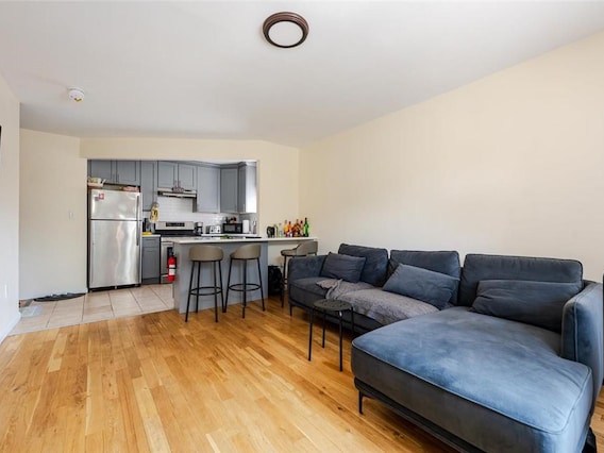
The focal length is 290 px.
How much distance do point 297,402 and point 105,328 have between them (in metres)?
2.30

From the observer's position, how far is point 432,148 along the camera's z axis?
10.2 feet

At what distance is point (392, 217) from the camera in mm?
3470

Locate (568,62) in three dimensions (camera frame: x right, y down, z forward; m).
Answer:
(1.98, -1.23, 2.26)

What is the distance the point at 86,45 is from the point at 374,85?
7.80ft

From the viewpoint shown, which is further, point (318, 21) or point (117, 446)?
point (318, 21)

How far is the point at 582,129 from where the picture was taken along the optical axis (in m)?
2.20

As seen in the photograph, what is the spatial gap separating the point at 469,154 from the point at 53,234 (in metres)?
5.33

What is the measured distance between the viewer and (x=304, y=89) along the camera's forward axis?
282 cm

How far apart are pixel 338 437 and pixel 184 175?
520 cm

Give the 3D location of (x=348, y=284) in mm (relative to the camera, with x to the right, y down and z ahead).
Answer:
(479, 610, 3073)

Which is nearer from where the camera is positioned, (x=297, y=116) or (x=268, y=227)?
(x=297, y=116)

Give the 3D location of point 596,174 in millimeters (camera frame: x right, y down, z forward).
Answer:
(2073, -366, 2150)

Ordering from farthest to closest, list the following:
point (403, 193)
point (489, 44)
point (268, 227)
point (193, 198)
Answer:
point (193, 198)
point (268, 227)
point (403, 193)
point (489, 44)

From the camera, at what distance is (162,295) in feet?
14.0

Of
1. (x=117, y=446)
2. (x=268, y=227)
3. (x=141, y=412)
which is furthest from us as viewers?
(x=268, y=227)

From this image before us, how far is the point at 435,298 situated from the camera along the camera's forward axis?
246cm

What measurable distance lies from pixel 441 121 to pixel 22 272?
5603 mm

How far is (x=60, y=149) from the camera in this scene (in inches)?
156

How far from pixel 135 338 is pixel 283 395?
5.45 ft

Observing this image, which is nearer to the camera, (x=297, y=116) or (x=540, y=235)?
(x=540, y=235)

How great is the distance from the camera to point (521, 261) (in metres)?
2.24

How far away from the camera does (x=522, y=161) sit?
2.48 meters
